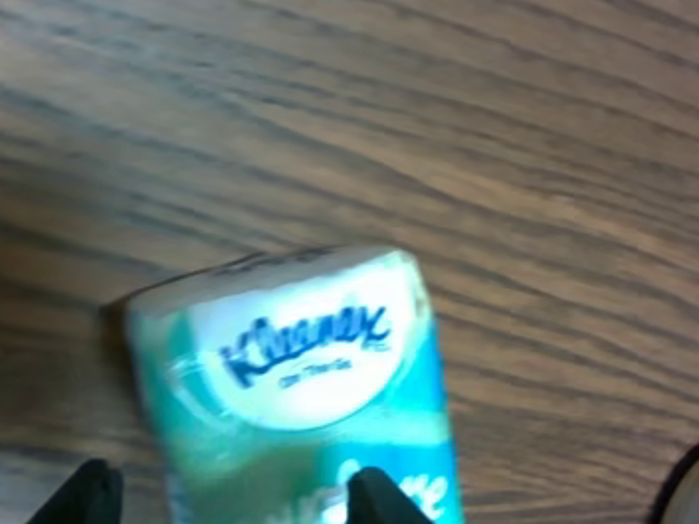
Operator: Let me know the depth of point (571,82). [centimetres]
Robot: 16.3 cm
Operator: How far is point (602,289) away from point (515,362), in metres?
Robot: 0.031 m
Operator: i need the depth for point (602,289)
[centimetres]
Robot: 17.3 cm
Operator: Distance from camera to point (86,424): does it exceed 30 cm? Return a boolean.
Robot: false
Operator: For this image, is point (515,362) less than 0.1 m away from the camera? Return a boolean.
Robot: false
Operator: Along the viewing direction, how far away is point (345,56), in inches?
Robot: 5.3 in
